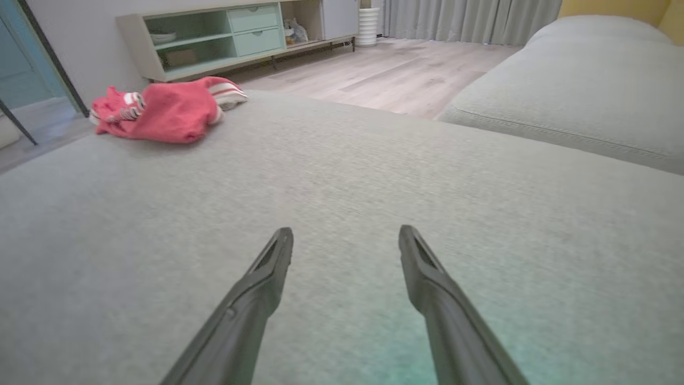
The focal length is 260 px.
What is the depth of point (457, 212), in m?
0.172
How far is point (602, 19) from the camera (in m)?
1.441
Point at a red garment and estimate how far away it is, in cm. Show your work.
Position in the image: (164, 115)
Edge pixels: (166, 83), (172, 142)
Span in the image = √((172 - 166)² + (142 - 83)²) = 59 px
Real span ≈ 6.5 cm
Distance from the camera = focal length · real span / span in the image = 260 · 6.5 / 59 = 28.6 cm
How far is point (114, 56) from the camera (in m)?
1.631
